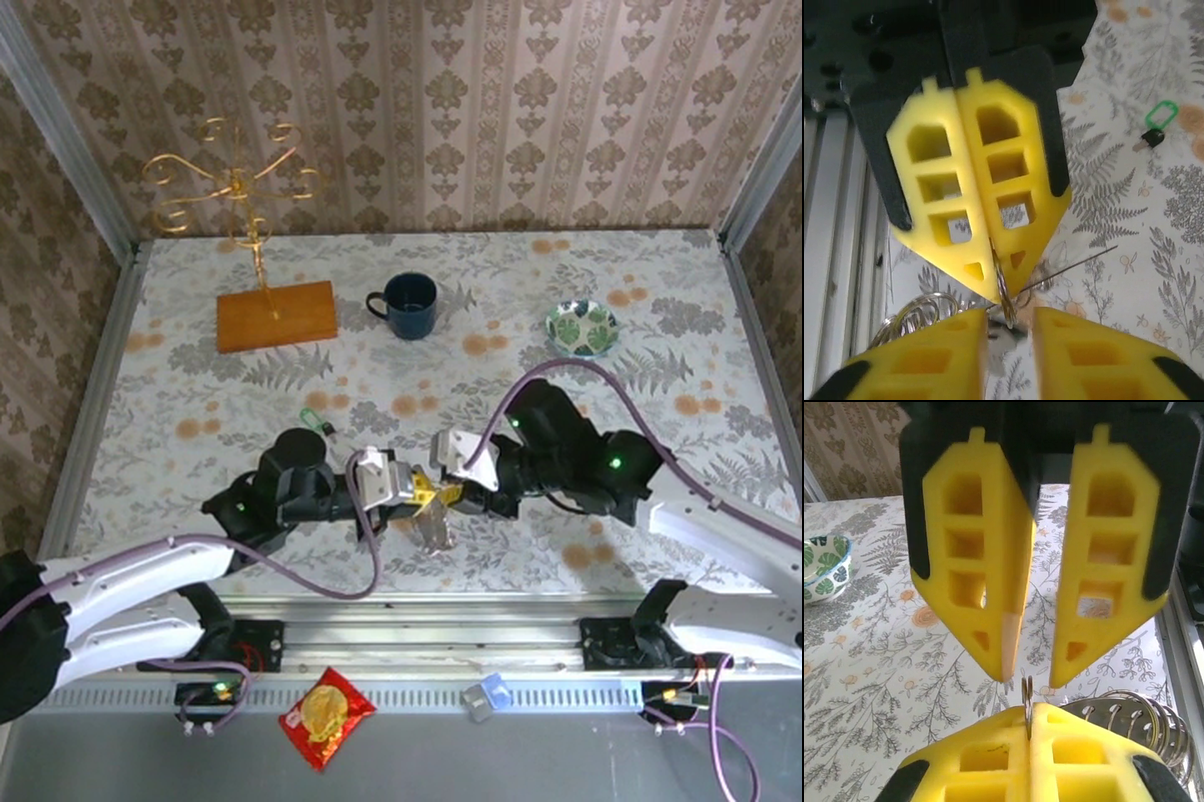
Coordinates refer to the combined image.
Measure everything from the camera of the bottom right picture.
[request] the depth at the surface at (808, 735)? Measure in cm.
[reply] 30.0 centimeters
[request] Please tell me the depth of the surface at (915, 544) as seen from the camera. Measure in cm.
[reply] 8.6 centimeters
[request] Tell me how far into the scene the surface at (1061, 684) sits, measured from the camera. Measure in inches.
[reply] 3.4 inches
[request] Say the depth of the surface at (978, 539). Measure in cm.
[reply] 8.4 centimeters
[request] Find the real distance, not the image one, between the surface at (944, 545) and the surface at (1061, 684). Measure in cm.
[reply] 4.8 centimeters
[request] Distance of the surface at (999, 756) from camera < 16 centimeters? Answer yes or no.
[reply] yes
